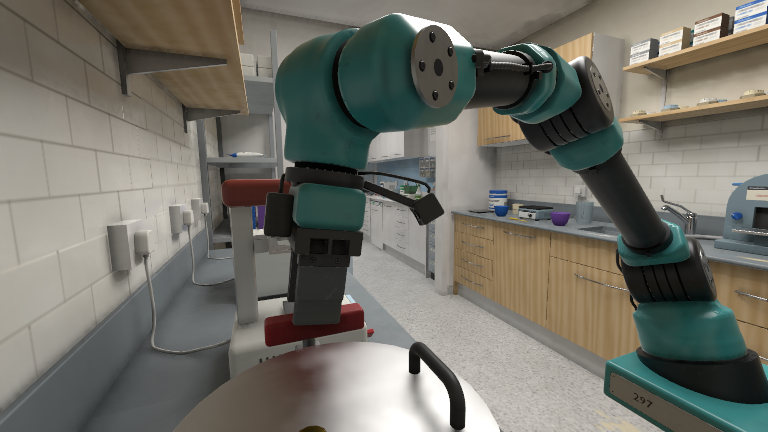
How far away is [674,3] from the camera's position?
1831mm

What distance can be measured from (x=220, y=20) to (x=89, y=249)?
452 mm

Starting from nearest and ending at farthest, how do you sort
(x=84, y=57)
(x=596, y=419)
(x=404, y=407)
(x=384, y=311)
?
(x=404, y=407)
(x=84, y=57)
(x=384, y=311)
(x=596, y=419)

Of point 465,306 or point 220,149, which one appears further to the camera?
point 465,306

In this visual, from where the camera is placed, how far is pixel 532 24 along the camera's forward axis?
8.514 feet

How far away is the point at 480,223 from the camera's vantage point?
2.765 meters

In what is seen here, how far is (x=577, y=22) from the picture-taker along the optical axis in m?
2.378

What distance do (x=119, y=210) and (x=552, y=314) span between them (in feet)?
7.679

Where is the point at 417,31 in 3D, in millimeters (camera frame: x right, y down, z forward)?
(21, -117, 198)

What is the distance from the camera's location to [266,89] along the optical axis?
170.8cm

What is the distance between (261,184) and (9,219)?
27.5 centimetres

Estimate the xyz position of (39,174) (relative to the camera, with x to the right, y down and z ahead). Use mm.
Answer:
(-448, -54, 408)

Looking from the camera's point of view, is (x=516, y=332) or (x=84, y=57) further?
(x=516, y=332)

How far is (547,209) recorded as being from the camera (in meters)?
2.377

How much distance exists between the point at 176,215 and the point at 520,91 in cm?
103.4

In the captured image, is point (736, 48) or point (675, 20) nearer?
point (736, 48)

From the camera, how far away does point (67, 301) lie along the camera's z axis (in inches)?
17.68

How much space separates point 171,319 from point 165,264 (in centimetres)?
17.6

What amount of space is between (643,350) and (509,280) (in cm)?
187.7

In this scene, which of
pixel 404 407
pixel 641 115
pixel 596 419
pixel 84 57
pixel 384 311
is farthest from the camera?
pixel 641 115

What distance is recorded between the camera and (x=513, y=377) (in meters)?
1.899

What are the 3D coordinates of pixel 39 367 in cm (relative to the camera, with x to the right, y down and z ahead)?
(-42.5, 18.7, 38.7)

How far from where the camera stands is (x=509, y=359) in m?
2.085
